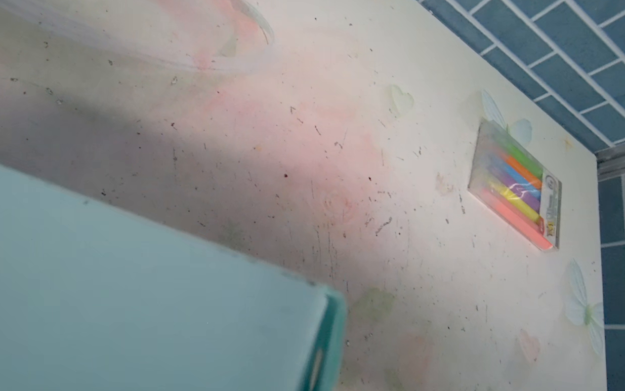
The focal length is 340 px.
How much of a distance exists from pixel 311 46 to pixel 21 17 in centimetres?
25.0

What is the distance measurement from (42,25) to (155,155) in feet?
0.380

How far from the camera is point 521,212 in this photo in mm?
452

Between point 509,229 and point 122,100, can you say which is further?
point 509,229

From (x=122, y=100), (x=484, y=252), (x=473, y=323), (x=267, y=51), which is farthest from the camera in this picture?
(x=484, y=252)

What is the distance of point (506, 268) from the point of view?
1.433 ft

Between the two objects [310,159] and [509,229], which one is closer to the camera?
[310,159]

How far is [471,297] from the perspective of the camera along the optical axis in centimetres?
39.2

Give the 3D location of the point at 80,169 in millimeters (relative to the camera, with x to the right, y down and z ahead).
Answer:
(-160, -16, 217)

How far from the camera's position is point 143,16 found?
273 mm

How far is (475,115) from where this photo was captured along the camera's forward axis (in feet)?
1.599

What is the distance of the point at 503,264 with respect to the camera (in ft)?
1.431

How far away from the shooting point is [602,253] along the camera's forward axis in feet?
2.054

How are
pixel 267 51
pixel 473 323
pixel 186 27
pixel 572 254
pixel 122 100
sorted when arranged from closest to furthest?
pixel 122 100
pixel 186 27
pixel 267 51
pixel 473 323
pixel 572 254

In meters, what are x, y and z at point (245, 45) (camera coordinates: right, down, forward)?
(-0.064, -0.129, 0.322)

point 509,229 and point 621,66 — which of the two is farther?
point 621,66

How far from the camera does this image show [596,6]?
0.489 metres

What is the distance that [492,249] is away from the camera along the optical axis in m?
0.432

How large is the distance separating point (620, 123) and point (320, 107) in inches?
21.29

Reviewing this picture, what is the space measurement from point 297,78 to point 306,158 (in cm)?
7.8

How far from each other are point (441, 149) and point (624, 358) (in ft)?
1.318

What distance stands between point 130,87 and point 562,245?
1.831 feet

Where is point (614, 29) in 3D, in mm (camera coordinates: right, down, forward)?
(371, -194, 506)
